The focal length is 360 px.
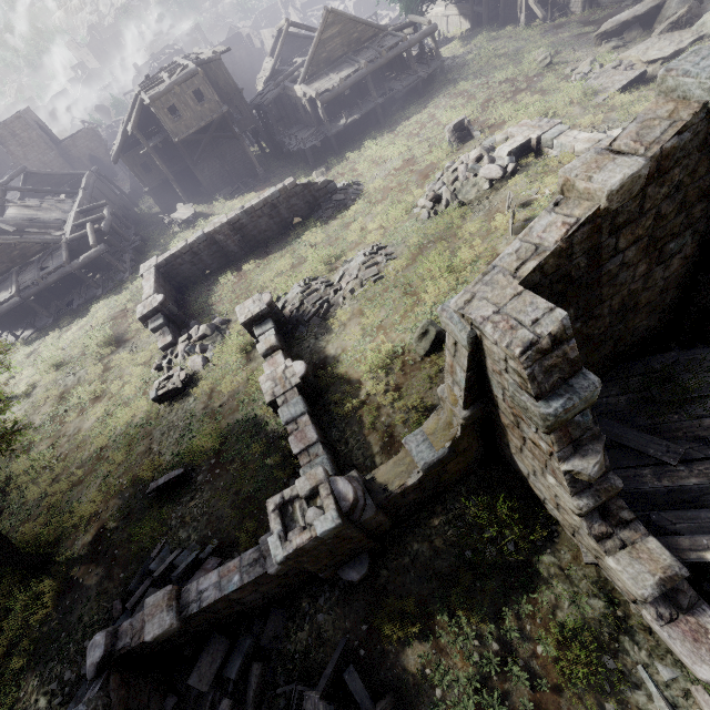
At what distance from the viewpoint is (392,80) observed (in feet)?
101

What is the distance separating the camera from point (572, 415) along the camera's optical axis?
14.9ft

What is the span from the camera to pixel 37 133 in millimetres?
45750

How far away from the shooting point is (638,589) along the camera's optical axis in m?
5.16

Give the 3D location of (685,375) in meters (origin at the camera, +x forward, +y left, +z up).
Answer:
(7.15, -6.65, -0.41)

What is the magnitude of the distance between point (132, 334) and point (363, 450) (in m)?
17.7

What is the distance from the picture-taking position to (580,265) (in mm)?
5004

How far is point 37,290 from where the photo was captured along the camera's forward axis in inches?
1006

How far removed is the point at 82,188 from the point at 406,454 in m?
39.7

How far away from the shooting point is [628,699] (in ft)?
17.5

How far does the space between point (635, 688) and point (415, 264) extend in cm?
1283

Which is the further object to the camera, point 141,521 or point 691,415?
point 141,521

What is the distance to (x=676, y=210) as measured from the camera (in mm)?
5145

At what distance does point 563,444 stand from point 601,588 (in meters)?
3.42

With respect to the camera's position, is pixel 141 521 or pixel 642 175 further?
pixel 141 521

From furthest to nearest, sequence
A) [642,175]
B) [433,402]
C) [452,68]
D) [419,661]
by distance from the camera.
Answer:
[452,68]
[433,402]
[419,661]
[642,175]

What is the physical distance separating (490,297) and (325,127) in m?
31.1

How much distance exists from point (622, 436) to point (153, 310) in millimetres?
19506

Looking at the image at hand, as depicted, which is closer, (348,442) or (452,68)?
(348,442)

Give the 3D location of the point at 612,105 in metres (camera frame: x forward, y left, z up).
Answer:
(16.80, -12.20, 11.78)

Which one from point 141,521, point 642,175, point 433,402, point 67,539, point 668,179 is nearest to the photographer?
point 642,175

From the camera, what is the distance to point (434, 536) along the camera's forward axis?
312 inches

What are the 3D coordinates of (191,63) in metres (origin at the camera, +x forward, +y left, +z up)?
(28.06, 12.94, 23.02)
